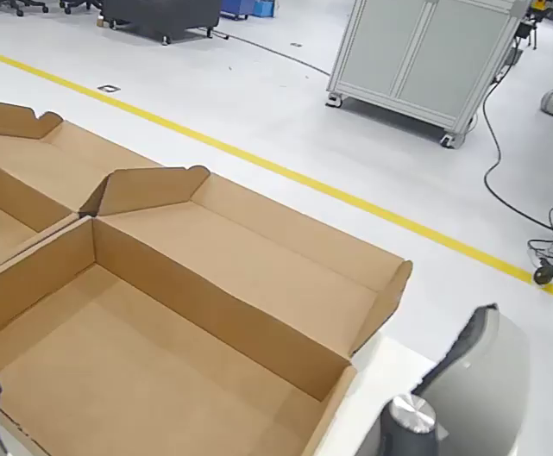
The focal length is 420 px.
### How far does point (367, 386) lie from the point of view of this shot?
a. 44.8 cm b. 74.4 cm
a

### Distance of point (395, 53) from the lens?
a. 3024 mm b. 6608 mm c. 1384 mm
a

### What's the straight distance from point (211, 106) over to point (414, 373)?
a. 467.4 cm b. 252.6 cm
b

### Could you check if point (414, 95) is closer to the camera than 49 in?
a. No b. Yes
a

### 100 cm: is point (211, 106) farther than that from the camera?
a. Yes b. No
a

